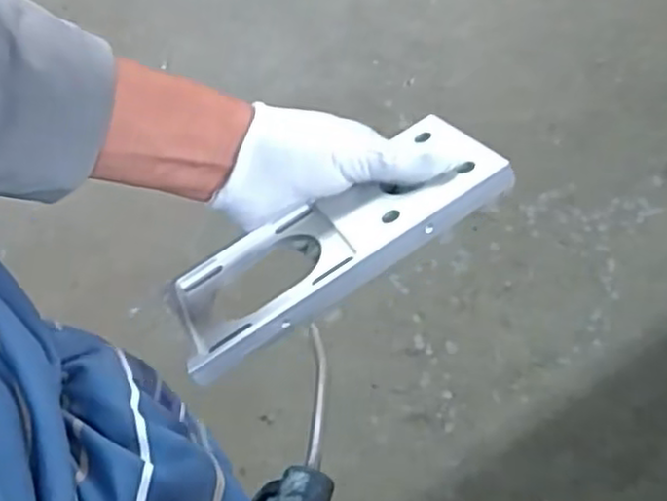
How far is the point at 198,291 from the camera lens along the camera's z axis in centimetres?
42.0

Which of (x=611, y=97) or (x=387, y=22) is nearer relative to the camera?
(x=611, y=97)

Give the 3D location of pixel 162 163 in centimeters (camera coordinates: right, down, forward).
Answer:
(-9.3, -4.8, 38.8)

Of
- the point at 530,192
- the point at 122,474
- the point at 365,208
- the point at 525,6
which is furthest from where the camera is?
the point at 525,6

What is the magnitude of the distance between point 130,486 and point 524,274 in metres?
0.77

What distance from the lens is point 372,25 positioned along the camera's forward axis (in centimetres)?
121.9

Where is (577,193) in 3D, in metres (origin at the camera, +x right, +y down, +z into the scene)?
(0.359, -0.084, 1.032)

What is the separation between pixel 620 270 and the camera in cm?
97.0

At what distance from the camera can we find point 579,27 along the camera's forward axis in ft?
3.71

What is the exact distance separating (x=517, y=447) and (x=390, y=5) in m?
0.77

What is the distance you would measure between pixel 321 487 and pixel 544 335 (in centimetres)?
74.3

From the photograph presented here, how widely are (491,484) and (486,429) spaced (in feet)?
0.23

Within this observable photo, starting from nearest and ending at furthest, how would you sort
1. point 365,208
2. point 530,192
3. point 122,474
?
point 122,474, point 365,208, point 530,192

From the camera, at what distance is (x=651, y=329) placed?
93.2 centimetres

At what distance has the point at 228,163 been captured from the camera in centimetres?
39.8

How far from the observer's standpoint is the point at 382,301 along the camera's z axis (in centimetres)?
100.1

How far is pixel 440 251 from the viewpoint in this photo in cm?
102.2

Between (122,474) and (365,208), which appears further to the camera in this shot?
(365,208)

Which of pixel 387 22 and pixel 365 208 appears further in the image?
pixel 387 22

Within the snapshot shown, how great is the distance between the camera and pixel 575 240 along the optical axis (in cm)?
100.2

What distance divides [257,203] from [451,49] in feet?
2.79

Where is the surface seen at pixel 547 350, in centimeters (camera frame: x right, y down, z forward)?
(28.5, 13.3, 94.0)

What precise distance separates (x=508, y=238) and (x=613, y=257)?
0.15 metres
